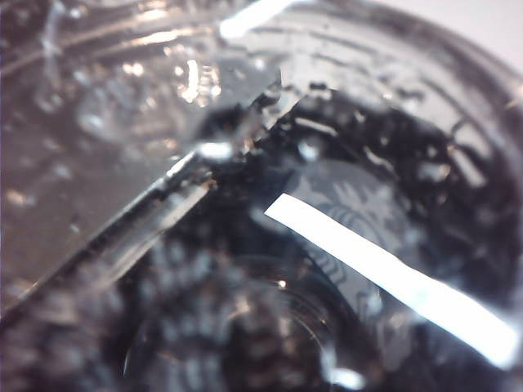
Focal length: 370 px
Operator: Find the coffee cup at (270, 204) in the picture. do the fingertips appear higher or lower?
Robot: lower
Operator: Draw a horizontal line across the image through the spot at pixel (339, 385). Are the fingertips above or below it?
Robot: above
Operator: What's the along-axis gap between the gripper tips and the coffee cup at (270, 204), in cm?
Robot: about 8.5 centimeters
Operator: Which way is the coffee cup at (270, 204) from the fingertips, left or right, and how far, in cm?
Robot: 0.9 centimeters right
